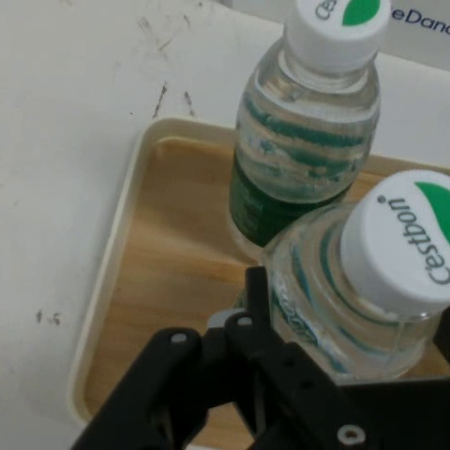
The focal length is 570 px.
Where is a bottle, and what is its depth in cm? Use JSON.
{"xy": [309, 103], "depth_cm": 20.3}
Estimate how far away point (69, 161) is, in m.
0.36
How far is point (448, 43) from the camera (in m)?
0.39
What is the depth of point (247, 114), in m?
0.22
